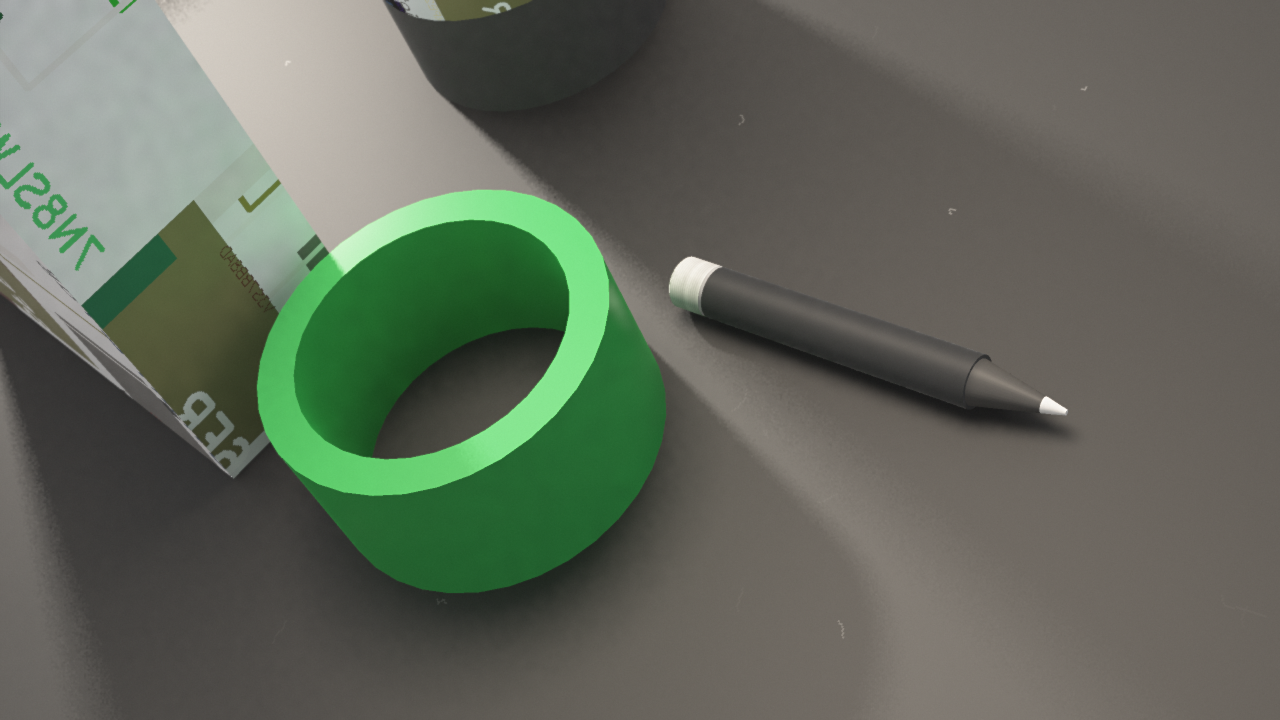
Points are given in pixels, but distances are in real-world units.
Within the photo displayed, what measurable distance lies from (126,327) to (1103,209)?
25.8 centimetres

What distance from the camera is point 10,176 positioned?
1.427ft

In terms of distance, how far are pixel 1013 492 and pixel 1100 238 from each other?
8.0cm

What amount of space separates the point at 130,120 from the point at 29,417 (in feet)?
0.504

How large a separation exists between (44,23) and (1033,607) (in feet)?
0.871

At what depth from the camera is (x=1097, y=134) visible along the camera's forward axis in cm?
50.3

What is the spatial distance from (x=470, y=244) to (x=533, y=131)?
88 millimetres

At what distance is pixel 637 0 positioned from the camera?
0.575 metres

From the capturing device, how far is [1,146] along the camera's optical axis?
43.0 centimetres

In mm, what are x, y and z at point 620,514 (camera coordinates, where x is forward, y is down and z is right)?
(476, 40, -5)

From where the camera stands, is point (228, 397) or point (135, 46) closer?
point (135, 46)

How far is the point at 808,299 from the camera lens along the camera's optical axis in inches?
18.97

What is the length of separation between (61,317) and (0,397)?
7.1 cm

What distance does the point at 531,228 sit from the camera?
48.0 centimetres

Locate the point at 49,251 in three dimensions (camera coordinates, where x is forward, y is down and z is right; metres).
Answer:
(0.451, -0.027, -0.145)

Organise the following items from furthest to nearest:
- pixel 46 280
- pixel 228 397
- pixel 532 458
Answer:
pixel 228 397 > pixel 46 280 > pixel 532 458

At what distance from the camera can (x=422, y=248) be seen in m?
0.499

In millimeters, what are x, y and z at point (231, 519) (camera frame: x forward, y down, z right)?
(518, 45, -115)

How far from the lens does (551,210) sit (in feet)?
1.580

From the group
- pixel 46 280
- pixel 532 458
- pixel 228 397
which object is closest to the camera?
pixel 532 458

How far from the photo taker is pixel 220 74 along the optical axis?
64.3 centimetres

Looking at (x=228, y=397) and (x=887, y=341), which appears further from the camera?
(x=228, y=397)
